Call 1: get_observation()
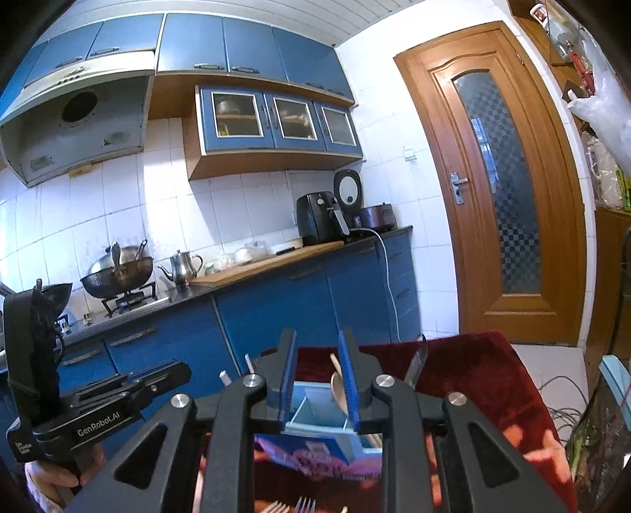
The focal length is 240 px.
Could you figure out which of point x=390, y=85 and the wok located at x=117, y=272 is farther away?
Point x=390, y=85 is the farther one.

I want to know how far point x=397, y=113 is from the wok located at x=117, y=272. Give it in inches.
Straight line: 65.8in.

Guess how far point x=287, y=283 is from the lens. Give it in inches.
The depth is 34.5in.

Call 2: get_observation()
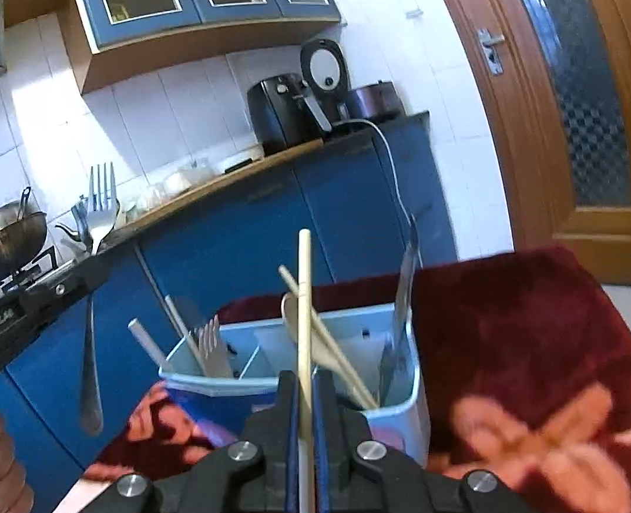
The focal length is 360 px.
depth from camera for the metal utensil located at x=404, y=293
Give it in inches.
I'd estimate 8.4in.

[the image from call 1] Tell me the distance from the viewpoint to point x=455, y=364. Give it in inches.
Maybe 14.3in.

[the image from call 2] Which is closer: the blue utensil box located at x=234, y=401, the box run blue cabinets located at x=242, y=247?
Should be the blue utensil box.

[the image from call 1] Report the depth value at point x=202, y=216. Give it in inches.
Depth: 44.9in.

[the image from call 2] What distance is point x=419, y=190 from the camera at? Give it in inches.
It's roughly 54.6in from the lens.

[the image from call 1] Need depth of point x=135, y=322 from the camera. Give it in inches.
The camera is 20.9in from point x=135, y=322.

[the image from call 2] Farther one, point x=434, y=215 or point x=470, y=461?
The farther one is point x=434, y=215.

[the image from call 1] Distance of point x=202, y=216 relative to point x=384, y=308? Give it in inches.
approx 43.3in

